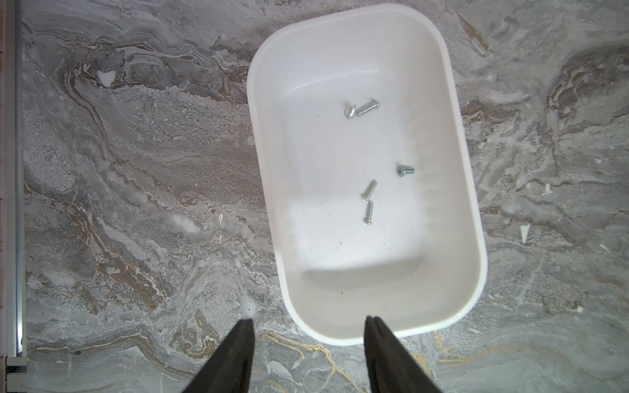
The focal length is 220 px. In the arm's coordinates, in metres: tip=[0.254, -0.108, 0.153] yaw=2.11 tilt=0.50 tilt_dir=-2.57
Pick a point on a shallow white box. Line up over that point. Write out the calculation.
Shallow white box: at (403, 269)
Where the gripper would land: (311, 256)
Gap right in the picture ≈ 0.094 m
Gap up in the picture ≈ -0.012 m
Picture right, in the arm's axes = (cos(yaw), sin(yaw)) = (cos(2.11), sin(2.11)) = (-0.513, 0.858)
Picture up, in the arm's axes = (-sin(yaw), cos(yaw)) = (-0.858, -0.513)
Move = gap right × picture right + gap up × picture up = 0.094 × (-0.513, 0.858) + (-0.012) × (-0.858, -0.513) = (-0.038, 0.087) m
New position = tip + move = (0.254, -0.108) + (-0.038, 0.087) = (0.216, -0.021) m
Length of the move = √((-0.038)² + 0.087²) = 0.095 m
Lined up already (within 0.02 m)? 0.095 ≥ 0.02, so no
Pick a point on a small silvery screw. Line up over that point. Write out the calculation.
Small silvery screw: at (370, 203)
Where the gripper would land: (311, 256)
Gap right in the picture ≈ 0.061 m
Gap up in the picture ≈ 0.051 m
Picture right, in the arm's axes = (cos(yaw), sin(yaw)) = (cos(2.11), sin(2.11)) = (-0.513, 0.858)
Picture up, in the arm's axes = (-sin(yaw), cos(yaw)) = (-0.858, -0.513)
Move = gap right × picture right + gap up × picture up = 0.061 × (-0.513, 0.858) + 0.051 × (-0.858, -0.513) = (-0.075, 0.026) m
New position = tip + move = (0.254, -0.108) + (-0.075, 0.026) = (0.179, -0.082) m
Length of the move = √((-0.075)² + 0.026²) = 0.079 m
Lined up already (within 0.02 m)? 0.079 ≥ 0.02, so no
